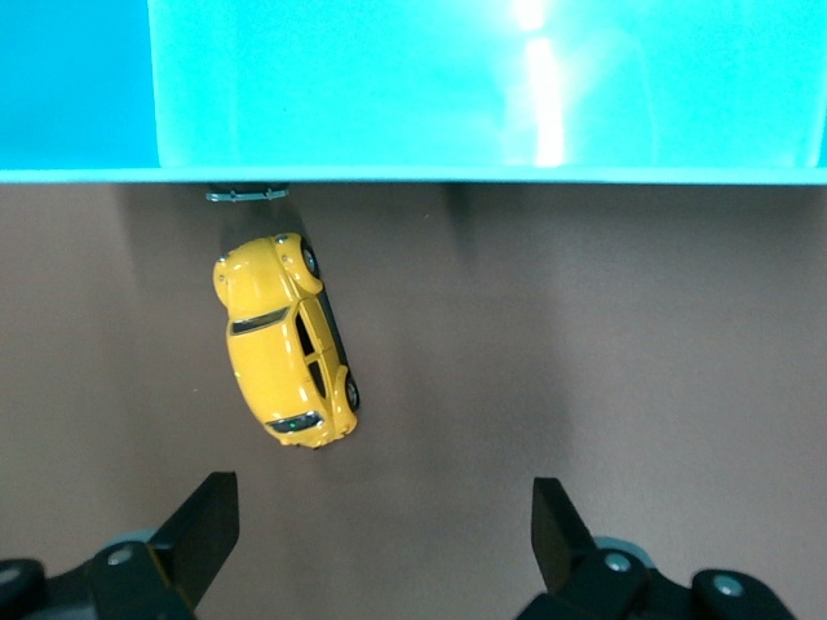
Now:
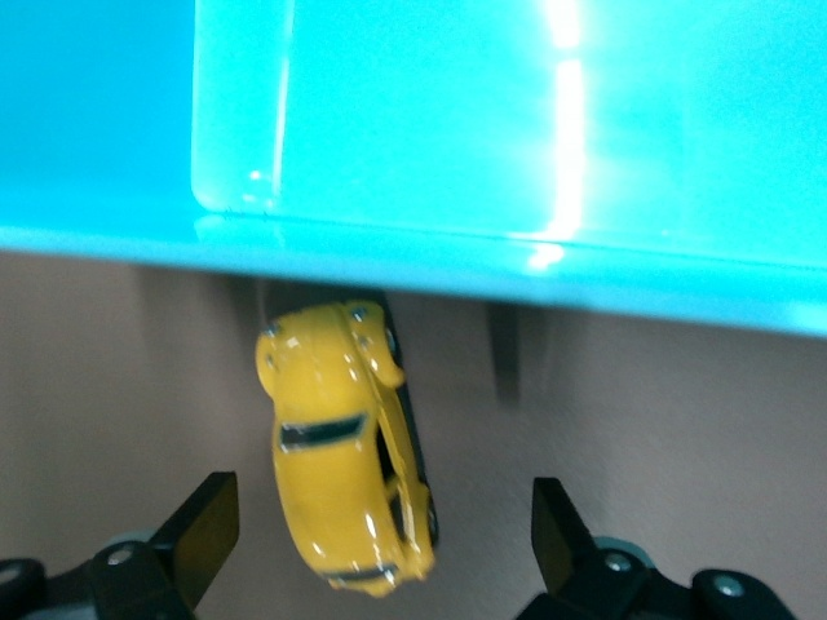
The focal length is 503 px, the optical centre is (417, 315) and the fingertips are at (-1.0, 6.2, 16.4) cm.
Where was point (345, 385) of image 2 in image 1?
[274, 289]
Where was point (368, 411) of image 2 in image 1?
[290, 305]
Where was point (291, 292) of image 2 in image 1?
[239, 233]
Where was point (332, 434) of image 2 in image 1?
[265, 322]
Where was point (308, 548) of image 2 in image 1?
[254, 404]
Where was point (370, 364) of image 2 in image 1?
[292, 275]
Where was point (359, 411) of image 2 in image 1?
[284, 305]
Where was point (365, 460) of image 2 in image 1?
[288, 337]
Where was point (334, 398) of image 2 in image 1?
[266, 298]
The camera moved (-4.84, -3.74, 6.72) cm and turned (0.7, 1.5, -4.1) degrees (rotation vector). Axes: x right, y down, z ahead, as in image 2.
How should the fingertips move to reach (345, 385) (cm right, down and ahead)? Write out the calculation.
In image 1: (274, 289)
Lens distortion: small
Without the rotation = (274, 289) rotated by (-0.7, -1.5, 4.1) degrees = (262, 284)
Disparity in y = 284 - 385 = -101 px
Pixels from centre = 284 - 315 = -31 px
Depth = (focal length * move down - pixels from centre * move ahead) / disparity = (503 * (-3.74) - (-31) * 6.72) / (-101) = (-1881.22 - (-208.32)) / (-101) = -1672.9 / (-101) = 16.6 cm
Right of the camera = (x - centre x) * depth / focal length = (345 - 417) * 16.6 / 503 = -2.4 cm
Down from the camera = (y - centre y) * depth / focal length = (385 - 315) * 16.6 / 503 = 2.3 cm
From the fingertips = (right, down, depth) - fingertips = (-2.4, 2.3, 16.6) - (-1.0, 6.2, 16.4) = (-1.4, -3.9, 0.2) cm
Between the fingers? no
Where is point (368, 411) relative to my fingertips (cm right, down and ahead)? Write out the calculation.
In image 1: (290, 305)
Lens distortion: small
Without the rotation = (290, 305) rotated by (-0.7, -1.5, 4.1) degrees = (277, 302)
Disparity in y = 302 - 411 = -109 px
Pixels from centre = 302 - 315 = -13 px
Depth = (focal length * move down - pixels from centre * move ahead) / disparity = (503 * (-3.74) - (-13) * 6.72) / (-109) = (-1881.22 - (-87.36)) / (-109) = -1793.86 / (-109) = 16.5 cm
Right of the camera = (x - centre x) * depth / focal length = (368 - 417) * 16.5 / 503 = -1.6 cm
Down from the camera = (y - centre y) * depth / focal length = (411 - 315) * 16.5 / 503 = 3.1 cm
From the fingertips = (right, down, depth) - fingertips = (-1.6, 3.1, 16.5) - (-1.0, 6.2, 16.4) = (-0.6, -3.1, 0.1) cm
Between the fingers? no
